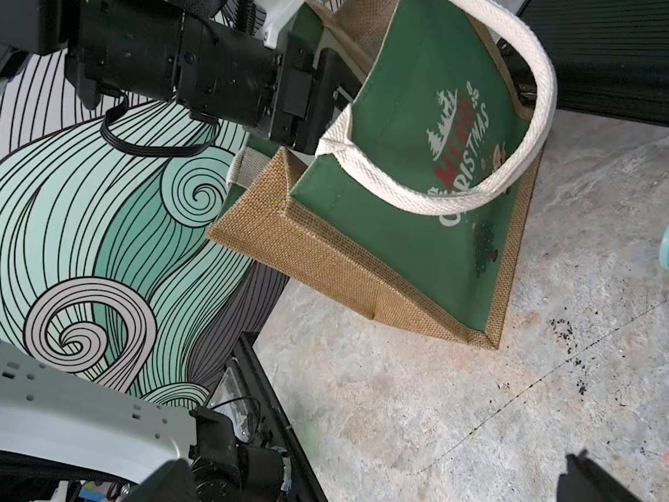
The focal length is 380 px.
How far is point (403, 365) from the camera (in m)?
0.436
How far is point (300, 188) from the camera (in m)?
0.235
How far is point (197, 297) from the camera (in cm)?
69.5
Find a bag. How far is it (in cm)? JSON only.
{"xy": [396, 227], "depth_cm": 28.6}
